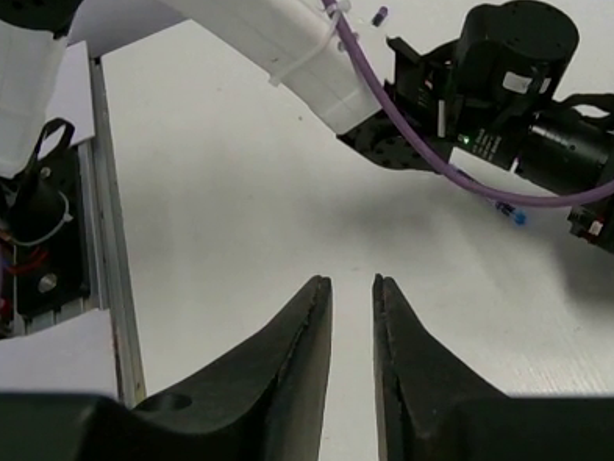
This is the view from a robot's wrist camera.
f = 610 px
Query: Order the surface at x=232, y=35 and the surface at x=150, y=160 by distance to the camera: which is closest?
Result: The surface at x=232, y=35
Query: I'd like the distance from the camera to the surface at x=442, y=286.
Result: 50.1 centimeters
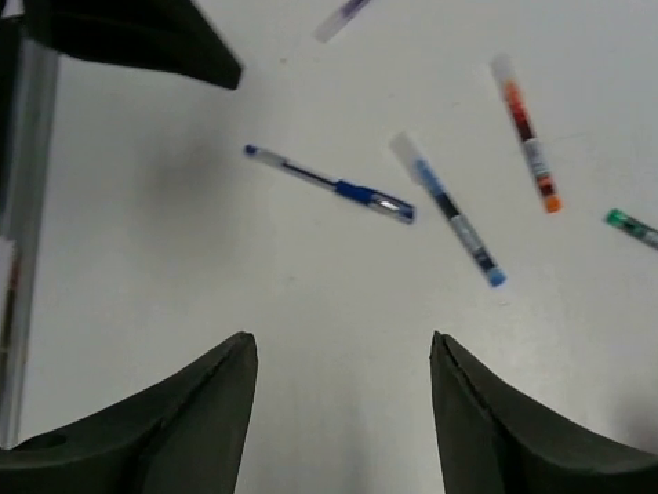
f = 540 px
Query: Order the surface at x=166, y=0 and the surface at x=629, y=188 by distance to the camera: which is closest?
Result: The surface at x=166, y=0
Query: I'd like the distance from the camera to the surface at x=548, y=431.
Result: 8.1 centimeters
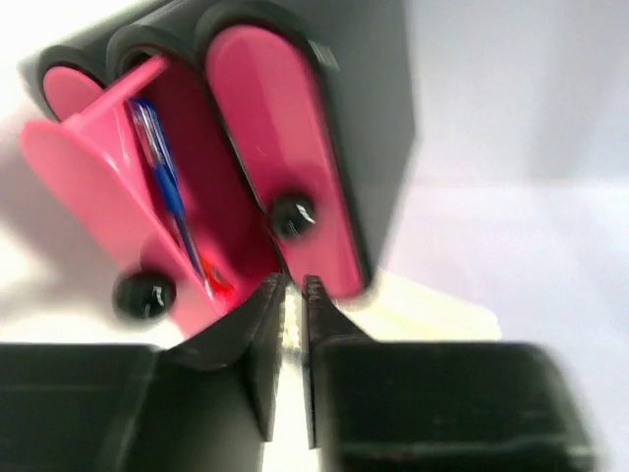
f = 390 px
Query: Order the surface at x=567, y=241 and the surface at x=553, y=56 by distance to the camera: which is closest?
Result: The surface at x=553, y=56
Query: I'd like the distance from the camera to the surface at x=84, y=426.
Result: 3.0 centimeters
